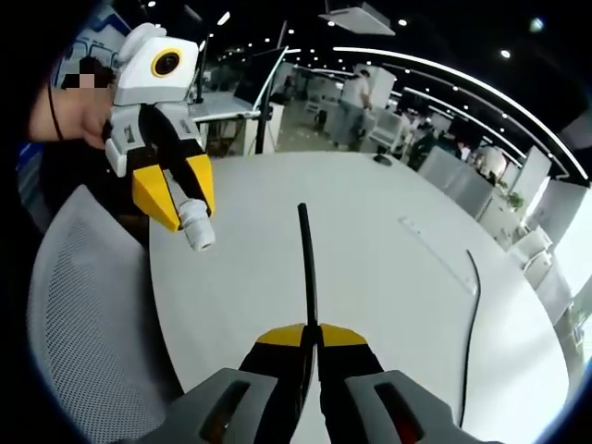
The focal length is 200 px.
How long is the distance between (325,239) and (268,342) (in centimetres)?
31.2

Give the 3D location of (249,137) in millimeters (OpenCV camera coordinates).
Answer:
(-571, -946, 1782)

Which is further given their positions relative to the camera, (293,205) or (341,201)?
(341,201)

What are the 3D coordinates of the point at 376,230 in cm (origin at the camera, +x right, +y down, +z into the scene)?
(16.7, 0.2, 44.3)

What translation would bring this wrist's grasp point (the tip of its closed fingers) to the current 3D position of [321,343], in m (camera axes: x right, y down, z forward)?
(0.003, -0.010, -0.047)

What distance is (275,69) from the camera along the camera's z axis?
0.425m

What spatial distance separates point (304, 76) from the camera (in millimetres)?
4011

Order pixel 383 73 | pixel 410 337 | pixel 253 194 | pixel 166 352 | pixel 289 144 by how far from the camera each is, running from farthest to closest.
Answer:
pixel 383 73, pixel 289 144, pixel 253 194, pixel 410 337, pixel 166 352

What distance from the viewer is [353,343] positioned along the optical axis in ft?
0.251

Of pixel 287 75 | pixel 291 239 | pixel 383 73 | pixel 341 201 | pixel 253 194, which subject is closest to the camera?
pixel 291 239

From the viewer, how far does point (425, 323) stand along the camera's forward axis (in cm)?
27.3

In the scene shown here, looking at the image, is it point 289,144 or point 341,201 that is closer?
point 341,201

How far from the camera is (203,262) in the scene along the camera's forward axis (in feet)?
0.919

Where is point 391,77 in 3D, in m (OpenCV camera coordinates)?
(2.161, -3.824, 3.417)

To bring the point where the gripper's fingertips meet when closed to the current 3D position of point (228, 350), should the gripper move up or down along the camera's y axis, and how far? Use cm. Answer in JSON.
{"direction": "down", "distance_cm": 8.6}

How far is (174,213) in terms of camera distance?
10.1 cm

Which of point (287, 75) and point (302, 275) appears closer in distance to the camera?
point (302, 275)

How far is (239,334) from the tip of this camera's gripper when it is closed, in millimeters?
144

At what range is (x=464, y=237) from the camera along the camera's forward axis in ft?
1.817

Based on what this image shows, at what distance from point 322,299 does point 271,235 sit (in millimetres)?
151

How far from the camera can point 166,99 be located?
116 millimetres

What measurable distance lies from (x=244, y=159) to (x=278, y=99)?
15.960 ft

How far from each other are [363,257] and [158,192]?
0.347 meters

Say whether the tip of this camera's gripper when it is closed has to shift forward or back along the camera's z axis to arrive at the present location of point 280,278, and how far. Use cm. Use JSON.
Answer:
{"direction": "forward", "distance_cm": 16.8}

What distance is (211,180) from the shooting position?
0.131 m

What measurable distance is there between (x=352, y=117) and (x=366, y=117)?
248 mm

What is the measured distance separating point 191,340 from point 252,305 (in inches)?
3.97
